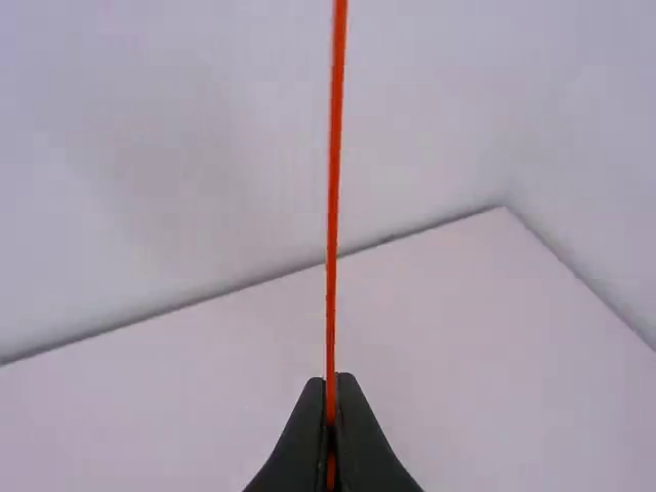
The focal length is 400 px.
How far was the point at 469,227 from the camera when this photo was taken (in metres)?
0.626

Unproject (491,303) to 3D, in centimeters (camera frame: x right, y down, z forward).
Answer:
(21.5, 7.1, 53.3)

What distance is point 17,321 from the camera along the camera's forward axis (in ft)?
1.227

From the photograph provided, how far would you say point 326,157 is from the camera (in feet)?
1.346

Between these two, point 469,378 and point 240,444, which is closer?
point 240,444

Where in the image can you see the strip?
[333, 205]

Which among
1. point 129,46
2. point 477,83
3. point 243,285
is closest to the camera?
point 129,46

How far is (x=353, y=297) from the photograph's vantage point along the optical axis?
0.503 m

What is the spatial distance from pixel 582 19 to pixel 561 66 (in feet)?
0.173

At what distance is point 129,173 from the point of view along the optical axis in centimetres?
32.0

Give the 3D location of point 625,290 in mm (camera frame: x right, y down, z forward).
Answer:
(408, 55, 547)

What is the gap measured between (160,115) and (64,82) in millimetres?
62

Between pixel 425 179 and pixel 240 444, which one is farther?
pixel 425 179

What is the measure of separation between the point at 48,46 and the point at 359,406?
11.03 inches

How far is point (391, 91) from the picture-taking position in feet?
1.273

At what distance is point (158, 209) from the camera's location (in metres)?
0.358

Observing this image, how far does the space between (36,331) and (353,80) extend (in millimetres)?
389

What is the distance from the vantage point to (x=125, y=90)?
0.273m
